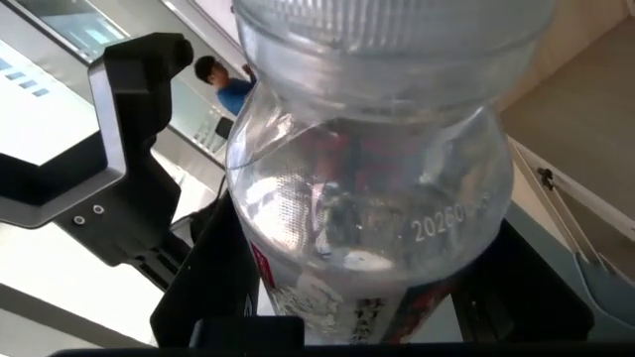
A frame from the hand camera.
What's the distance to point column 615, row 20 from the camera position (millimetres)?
Close to 640 millimeters.
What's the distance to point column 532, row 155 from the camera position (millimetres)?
Close to 629 millimeters.
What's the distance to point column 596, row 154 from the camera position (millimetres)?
Close to 538 millimeters.
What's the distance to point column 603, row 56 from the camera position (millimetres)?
Close to 664 millimeters.
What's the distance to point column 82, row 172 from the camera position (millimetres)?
Close to 258 millimeters.
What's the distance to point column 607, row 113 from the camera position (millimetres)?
Close to 574 millimeters.
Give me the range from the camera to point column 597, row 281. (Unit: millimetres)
It's about 1003 millimeters away.
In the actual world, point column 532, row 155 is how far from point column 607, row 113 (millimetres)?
It comes to 135 millimeters.
